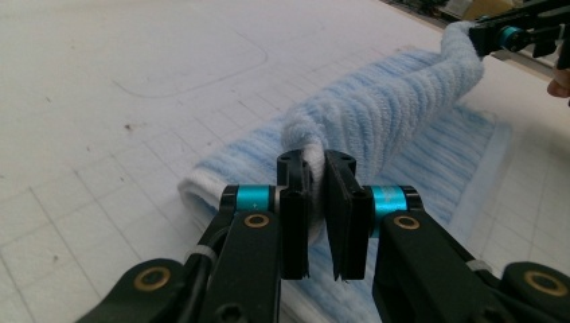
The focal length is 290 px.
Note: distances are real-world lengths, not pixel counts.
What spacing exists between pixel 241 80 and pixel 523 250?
238 mm

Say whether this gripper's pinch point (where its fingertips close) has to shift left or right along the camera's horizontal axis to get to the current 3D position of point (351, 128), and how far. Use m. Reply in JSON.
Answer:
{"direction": "right", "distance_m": 0.024}

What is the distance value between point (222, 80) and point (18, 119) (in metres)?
0.137

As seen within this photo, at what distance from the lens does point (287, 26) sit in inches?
14.06

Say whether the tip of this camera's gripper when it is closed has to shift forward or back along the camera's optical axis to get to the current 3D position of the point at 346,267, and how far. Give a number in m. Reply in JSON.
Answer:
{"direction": "back", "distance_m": 0.035}

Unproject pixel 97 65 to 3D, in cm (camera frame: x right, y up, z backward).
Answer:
(-14.7, 7.5, -22.6)

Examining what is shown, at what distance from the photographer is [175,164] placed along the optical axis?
0.570 ft

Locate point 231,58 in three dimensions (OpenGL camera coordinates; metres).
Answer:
(-0.050, 0.097, -0.275)

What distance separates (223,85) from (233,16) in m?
0.151

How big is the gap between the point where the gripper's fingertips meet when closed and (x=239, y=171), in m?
0.039

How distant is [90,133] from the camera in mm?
177

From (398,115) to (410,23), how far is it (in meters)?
0.394

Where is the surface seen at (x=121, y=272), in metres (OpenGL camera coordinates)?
(-0.071, -0.048, -0.127)

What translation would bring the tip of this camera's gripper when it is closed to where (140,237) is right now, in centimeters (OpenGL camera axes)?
(-7.9, -2.9, -2.6)

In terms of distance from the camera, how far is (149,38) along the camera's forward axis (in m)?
0.271

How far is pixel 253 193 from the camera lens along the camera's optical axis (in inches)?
3.19

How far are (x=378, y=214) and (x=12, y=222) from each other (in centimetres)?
15.9

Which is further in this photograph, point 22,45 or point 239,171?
point 22,45

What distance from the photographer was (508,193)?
0.724 ft

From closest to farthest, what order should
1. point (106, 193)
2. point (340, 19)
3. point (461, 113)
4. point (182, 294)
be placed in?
point (182, 294)
point (106, 193)
point (461, 113)
point (340, 19)

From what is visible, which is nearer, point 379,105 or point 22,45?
point 379,105

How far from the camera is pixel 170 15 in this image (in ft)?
1.026

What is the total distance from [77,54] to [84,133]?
0.097m

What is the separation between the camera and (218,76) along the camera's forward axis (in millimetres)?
250

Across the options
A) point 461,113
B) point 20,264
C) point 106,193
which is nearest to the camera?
point 20,264

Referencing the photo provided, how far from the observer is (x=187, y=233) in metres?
0.144

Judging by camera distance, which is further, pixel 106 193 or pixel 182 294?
pixel 106 193
